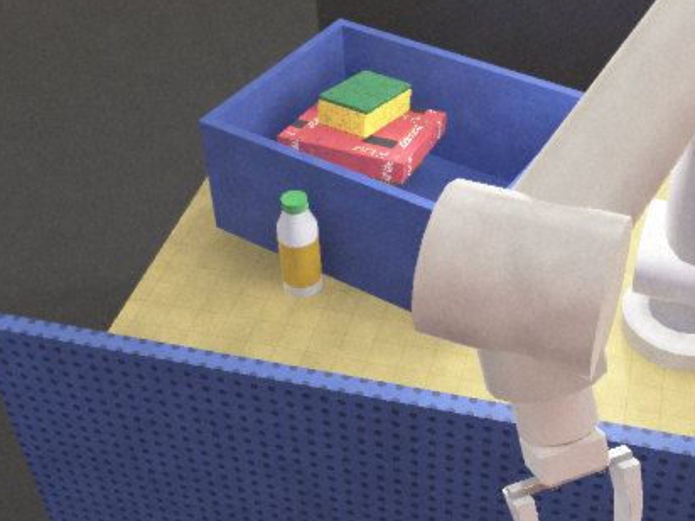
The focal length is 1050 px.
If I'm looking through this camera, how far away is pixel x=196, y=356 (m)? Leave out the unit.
0.97
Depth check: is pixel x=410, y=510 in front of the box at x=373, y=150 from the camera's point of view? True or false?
True.
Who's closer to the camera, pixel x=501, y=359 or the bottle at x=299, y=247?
pixel x=501, y=359
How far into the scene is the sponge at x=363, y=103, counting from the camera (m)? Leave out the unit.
1.29
